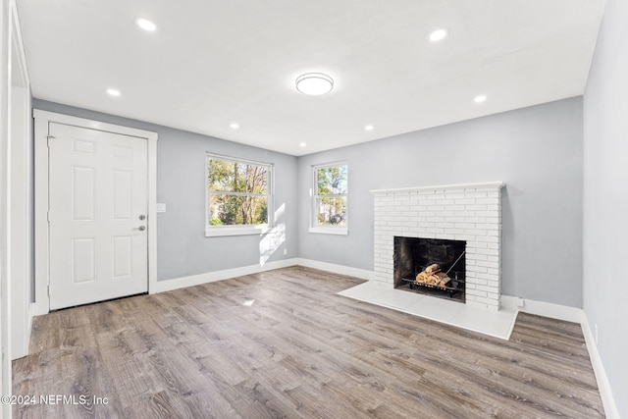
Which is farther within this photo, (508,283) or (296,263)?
(296,263)

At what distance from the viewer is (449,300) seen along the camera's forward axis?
358 centimetres

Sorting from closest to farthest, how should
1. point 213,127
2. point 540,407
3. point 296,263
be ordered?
1. point 540,407
2. point 213,127
3. point 296,263

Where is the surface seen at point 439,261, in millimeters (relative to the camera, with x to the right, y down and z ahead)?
(1892, 786, 4152)

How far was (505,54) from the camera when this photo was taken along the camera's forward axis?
2174 millimetres

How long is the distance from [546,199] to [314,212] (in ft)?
12.1

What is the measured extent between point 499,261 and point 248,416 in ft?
10.4

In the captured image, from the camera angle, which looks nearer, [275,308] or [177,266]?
[275,308]

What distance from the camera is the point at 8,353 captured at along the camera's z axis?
1362 millimetres

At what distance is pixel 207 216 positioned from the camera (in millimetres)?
4559

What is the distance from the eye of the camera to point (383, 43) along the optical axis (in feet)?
6.70

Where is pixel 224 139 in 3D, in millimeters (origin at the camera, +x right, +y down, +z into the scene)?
(-1533, -1189, 4688)

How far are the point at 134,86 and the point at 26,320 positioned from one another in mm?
2275

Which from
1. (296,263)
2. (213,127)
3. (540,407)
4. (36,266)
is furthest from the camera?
(296,263)

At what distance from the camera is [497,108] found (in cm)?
326

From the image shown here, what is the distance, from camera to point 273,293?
12.8ft

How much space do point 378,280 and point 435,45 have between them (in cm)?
325

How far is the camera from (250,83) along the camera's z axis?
8.80ft

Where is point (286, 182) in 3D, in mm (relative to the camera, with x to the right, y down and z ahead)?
(-580, -569, 5691)

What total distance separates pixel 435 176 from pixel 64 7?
13.3 ft

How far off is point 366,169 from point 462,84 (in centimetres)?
222

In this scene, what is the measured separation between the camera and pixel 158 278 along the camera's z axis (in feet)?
12.9

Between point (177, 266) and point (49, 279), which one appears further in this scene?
point (177, 266)
